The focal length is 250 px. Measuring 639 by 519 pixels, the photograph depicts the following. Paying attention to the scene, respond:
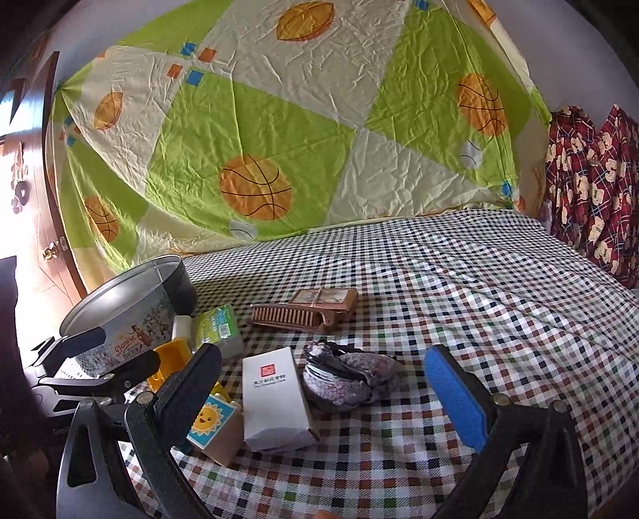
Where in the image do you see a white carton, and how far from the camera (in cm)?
(276, 399), 14.1 cm

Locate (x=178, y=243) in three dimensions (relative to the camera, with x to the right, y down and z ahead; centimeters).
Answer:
(-37.8, -8.2, 56.3)

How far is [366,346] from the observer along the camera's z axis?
203 millimetres

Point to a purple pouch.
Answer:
(348,379)

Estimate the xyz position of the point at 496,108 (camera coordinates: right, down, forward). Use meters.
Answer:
(0.397, -0.380, 0.354)

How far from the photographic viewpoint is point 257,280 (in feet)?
1.24

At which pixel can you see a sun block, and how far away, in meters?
(212, 427), 0.118 meters

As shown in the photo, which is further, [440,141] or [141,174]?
[141,174]

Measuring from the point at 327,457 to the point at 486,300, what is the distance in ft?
0.68

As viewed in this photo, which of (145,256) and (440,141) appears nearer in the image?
(440,141)

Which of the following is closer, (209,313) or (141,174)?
(209,313)

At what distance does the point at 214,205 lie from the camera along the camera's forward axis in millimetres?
504

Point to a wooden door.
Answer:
(36, 224)

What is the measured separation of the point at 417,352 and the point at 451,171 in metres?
0.44

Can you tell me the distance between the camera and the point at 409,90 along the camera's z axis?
37.7 cm

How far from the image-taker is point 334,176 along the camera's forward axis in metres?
0.47

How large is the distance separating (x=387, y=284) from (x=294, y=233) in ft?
1.02

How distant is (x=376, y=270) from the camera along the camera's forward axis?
324mm

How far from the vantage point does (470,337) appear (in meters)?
0.18

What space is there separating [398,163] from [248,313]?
0.41m

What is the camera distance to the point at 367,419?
141 millimetres
